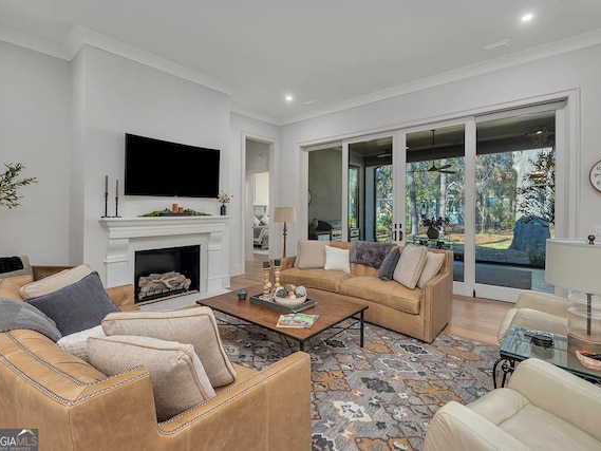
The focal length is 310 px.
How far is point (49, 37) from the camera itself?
11.8ft

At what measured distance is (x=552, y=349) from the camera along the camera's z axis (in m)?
1.67

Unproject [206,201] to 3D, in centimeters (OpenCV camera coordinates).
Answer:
(-141, -37, 471)

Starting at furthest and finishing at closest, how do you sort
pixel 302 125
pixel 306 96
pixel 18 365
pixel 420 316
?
pixel 302 125
pixel 306 96
pixel 420 316
pixel 18 365

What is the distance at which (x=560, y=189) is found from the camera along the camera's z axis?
11.9 feet

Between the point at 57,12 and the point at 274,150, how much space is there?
3877mm

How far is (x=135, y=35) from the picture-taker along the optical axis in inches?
138

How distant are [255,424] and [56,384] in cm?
63

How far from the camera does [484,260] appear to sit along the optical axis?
14.1ft

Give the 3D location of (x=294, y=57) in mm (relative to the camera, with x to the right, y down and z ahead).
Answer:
(-77, -2133, 3947)

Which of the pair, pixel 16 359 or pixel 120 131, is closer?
pixel 16 359

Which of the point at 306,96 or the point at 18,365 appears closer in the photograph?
the point at 18,365

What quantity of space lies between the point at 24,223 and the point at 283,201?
3.97m

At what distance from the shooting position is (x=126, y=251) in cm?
378

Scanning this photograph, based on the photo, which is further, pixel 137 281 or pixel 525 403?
pixel 137 281

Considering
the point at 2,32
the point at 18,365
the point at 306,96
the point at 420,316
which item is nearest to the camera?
the point at 18,365

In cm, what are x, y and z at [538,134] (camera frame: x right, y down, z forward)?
(303, -116, 387)

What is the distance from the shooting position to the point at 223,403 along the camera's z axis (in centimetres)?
102

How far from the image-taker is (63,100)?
3.85 meters

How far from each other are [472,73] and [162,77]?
13.5 feet

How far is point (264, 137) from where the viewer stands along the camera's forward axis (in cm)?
623

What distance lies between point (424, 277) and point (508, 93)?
2.66 m

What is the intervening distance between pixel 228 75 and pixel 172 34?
42.3 inches
